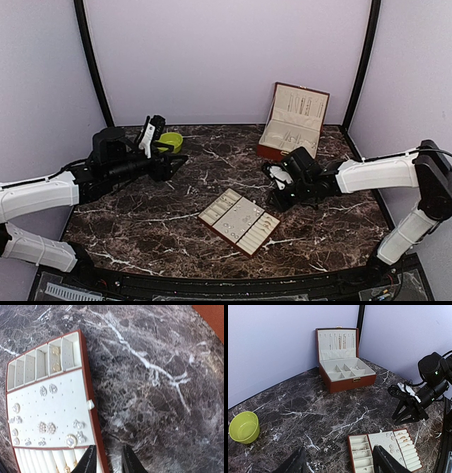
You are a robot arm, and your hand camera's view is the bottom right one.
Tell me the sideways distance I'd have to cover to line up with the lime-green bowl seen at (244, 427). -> From here, 12.6 in to the left.
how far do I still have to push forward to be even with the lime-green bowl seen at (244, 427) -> The lime-green bowl seen at (244, 427) is 6.5 in ahead.
